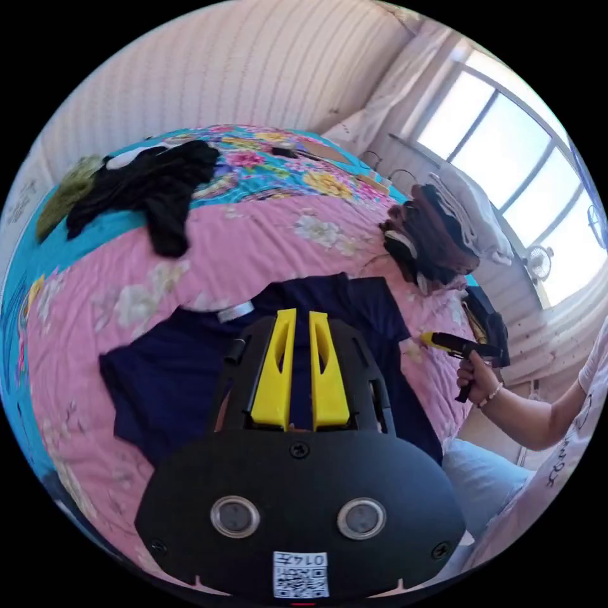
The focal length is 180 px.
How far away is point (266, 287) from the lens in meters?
0.343

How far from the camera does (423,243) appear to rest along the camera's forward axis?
0.474 m

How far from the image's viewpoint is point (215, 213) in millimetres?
390

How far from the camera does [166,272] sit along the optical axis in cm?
28.1

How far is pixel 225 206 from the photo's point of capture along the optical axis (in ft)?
1.367

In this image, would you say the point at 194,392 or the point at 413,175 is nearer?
the point at 194,392

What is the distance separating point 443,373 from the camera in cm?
39.1

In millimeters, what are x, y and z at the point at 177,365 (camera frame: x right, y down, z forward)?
(-205, 86, 229)

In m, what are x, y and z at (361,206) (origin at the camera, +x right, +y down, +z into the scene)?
(0.233, -0.436, 0.658)

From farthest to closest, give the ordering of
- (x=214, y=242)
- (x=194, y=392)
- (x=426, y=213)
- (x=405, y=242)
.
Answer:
(x=405, y=242), (x=426, y=213), (x=214, y=242), (x=194, y=392)

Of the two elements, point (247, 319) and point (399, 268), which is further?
point (399, 268)

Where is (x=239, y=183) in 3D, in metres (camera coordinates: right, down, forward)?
(-0.229, -0.428, 0.487)

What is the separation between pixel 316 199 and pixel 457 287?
61.5 cm

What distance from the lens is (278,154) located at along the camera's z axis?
67.9 centimetres

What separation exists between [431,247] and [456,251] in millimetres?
85

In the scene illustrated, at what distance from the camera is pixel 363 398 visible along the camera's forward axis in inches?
2.61

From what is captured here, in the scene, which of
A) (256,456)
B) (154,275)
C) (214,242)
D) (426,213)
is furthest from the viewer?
(426,213)

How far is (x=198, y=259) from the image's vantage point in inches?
12.47

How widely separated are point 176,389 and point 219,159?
0.830 meters

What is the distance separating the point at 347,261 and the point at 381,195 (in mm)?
741

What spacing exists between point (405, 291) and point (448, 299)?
0.264m

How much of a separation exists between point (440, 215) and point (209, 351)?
2.189ft

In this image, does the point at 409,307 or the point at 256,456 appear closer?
the point at 256,456
